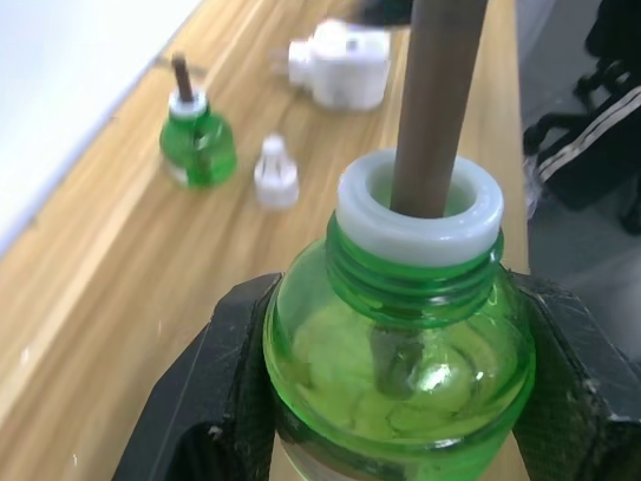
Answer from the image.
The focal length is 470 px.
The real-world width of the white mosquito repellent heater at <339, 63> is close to 7.3 cm.
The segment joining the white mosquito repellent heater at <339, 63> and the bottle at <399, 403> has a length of 29.8 cm.
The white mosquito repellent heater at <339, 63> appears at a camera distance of 32.3 cm.
